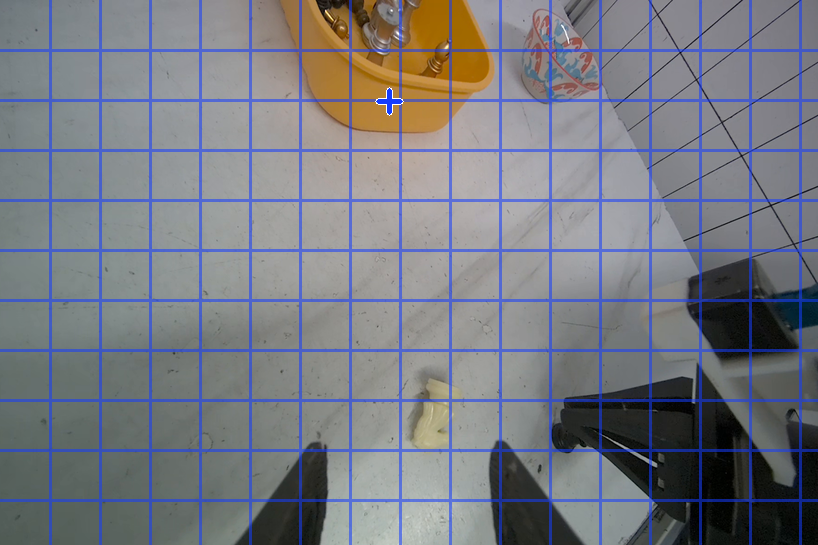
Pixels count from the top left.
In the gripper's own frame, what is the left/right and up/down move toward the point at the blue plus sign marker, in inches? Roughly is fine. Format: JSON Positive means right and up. {"right_in": 0, "up_in": 4}
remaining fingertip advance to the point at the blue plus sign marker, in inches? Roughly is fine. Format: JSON {"result_in": 8}
